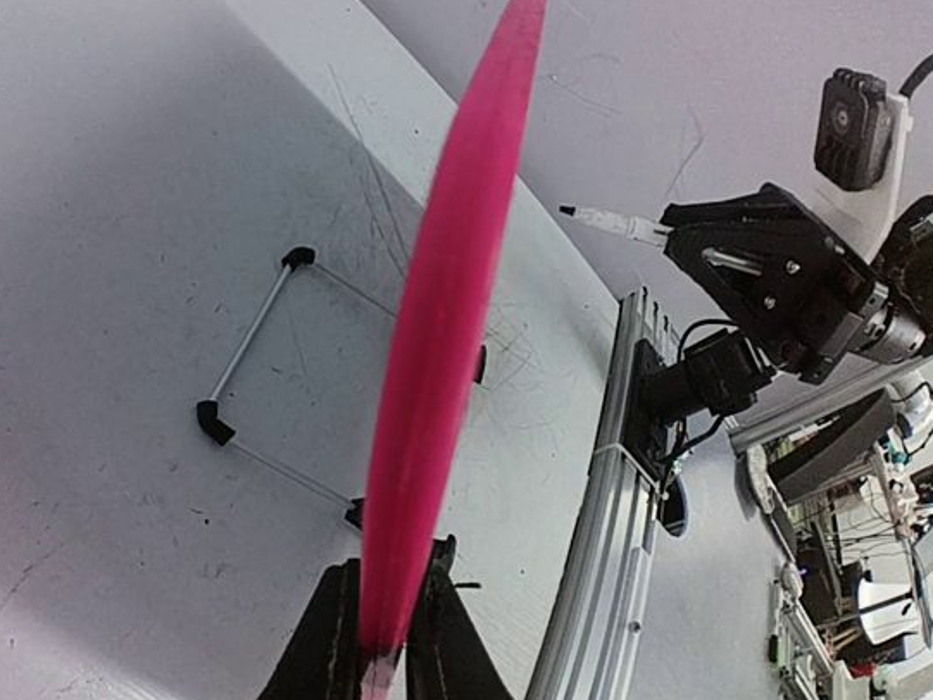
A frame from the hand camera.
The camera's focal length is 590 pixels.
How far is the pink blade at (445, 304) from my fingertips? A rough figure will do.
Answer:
0.07m
